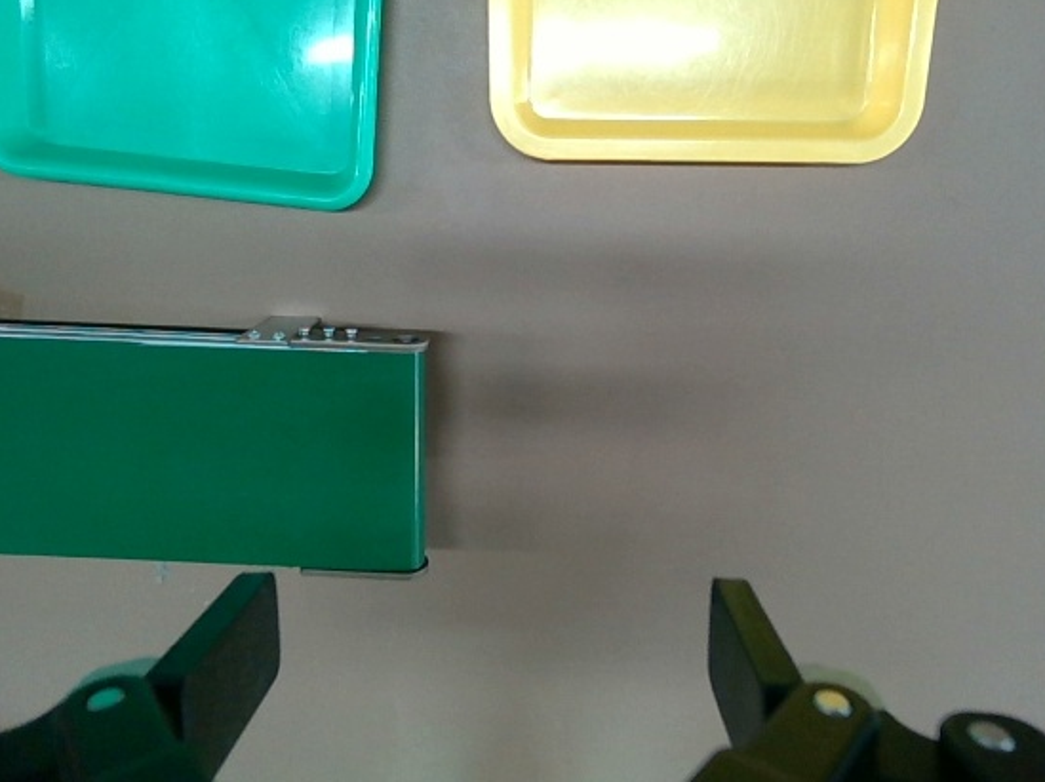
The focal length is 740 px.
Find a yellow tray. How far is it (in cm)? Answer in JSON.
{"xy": [686, 12], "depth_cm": 45.8}
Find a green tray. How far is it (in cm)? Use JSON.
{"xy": [174, 21], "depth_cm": 46.3}
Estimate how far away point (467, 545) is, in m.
0.55
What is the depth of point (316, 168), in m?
0.48
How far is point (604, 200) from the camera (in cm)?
48.8
